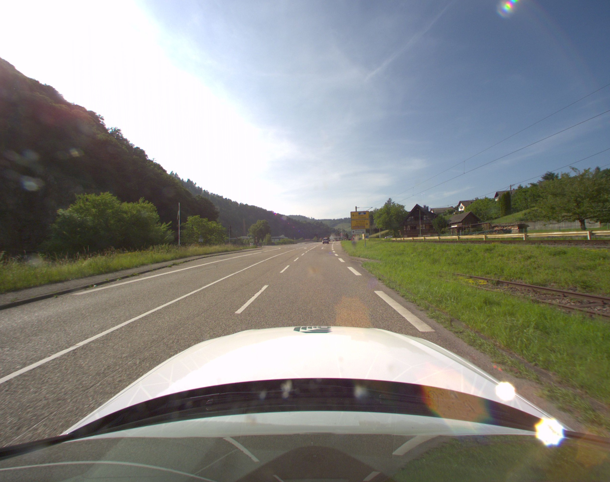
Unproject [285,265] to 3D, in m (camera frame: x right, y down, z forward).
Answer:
(-1.34, 1.42, 12.69)

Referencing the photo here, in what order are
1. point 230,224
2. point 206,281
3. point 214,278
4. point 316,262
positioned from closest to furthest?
1. point 206,281
2. point 214,278
3. point 316,262
4. point 230,224

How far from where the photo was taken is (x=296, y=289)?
6.70 metres

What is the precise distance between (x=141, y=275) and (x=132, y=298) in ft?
14.3

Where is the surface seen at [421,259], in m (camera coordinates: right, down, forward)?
(6.68, 1.13, 13.57)

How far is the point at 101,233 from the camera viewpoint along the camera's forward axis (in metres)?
22.4

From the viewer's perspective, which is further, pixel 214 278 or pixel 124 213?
pixel 124 213

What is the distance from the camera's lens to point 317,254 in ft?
69.4

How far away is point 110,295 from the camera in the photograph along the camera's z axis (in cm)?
607

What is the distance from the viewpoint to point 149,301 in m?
5.42

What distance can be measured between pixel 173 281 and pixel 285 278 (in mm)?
3926

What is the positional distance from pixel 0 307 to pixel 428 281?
10.5 meters

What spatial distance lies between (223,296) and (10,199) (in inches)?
3515

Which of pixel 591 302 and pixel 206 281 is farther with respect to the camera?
pixel 206 281

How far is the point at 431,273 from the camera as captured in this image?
8.84 meters

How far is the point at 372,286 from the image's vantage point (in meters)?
7.07

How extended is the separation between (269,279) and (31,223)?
84.6 metres

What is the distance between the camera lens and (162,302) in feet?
17.4

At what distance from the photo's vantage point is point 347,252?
78.4ft

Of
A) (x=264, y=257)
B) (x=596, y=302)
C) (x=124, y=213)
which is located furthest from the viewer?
(x=124, y=213)

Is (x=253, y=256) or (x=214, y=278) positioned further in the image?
(x=253, y=256)

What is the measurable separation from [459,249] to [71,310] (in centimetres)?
1545

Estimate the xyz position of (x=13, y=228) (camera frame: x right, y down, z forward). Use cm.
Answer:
(-7239, -265, 5579)
